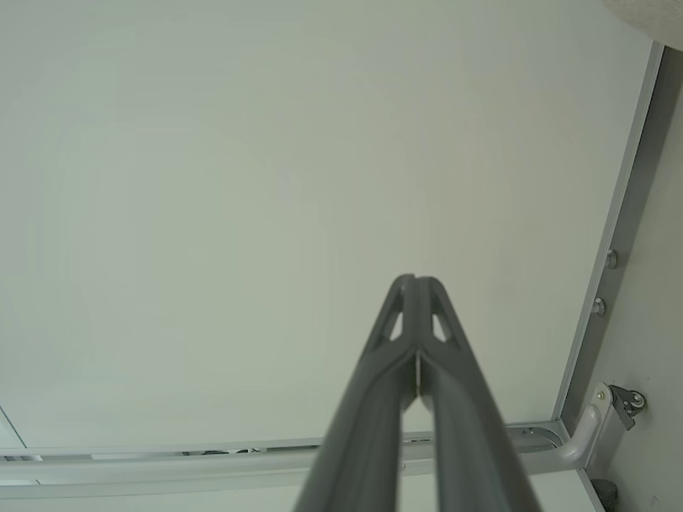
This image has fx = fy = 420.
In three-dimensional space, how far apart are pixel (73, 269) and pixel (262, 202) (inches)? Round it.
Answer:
~13 in
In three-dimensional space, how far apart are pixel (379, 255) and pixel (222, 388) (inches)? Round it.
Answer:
~17 in
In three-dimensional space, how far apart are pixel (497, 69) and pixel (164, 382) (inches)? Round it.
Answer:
~32 in
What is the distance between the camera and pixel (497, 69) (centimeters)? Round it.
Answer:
~57 cm
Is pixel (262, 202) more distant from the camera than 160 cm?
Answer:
nope
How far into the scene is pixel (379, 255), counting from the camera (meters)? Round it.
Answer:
~0.72 m
